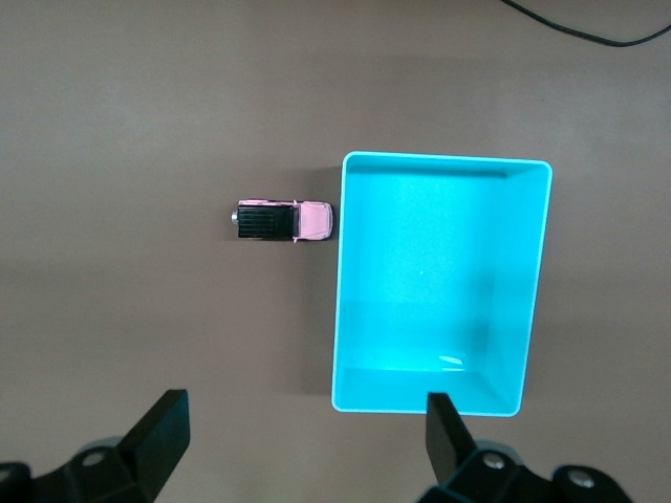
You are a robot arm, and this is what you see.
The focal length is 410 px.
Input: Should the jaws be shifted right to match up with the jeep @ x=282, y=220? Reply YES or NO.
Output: NO
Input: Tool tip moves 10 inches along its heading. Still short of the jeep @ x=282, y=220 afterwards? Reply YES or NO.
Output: YES
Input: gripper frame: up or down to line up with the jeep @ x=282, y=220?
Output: up
